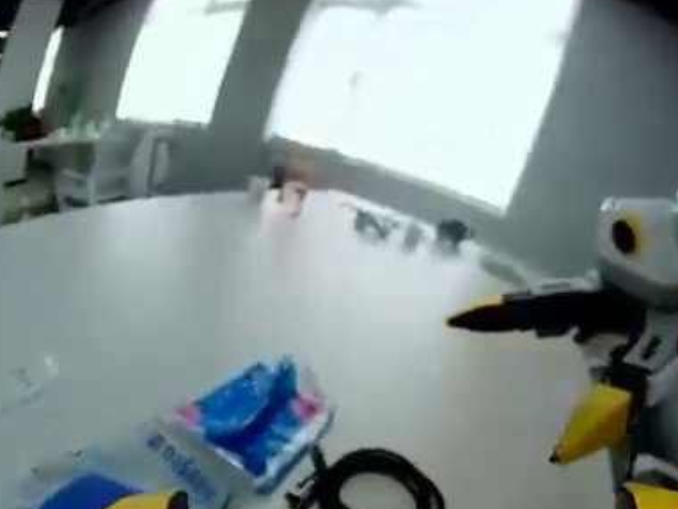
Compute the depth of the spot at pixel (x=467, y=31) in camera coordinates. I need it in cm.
Maybe 188.7cm.
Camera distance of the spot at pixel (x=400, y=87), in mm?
Close to 2148mm.
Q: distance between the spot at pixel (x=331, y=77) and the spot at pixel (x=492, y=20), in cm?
108.6cm
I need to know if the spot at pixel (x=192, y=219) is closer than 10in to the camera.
Nope
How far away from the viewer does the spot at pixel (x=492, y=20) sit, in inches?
I'd estimate 71.0in.
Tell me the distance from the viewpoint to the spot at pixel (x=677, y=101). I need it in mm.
I'd say 1323mm.
